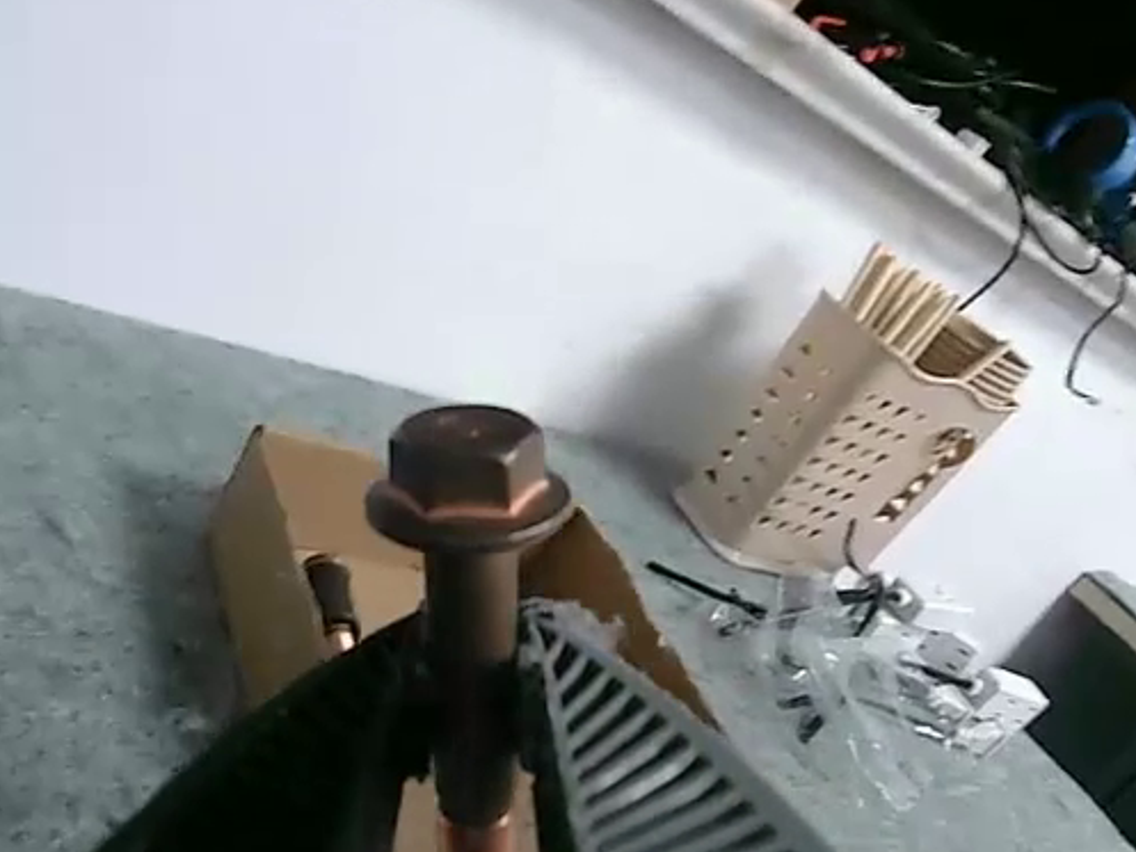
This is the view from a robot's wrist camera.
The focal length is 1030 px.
Tell me the distance from the camera to the beige perforated holder. Answer: ~549 mm.
What size is the beige perforated holder along its longest edge? Answer: ~193 mm.
How far does the camera sit from the bolt? Answer: ~113 mm.
Not the pixel distance, the real one: how far is the beige perforated holder at pixel [846, 439] from the bolt at pixel [469, 686]? Answer: ~475 mm.
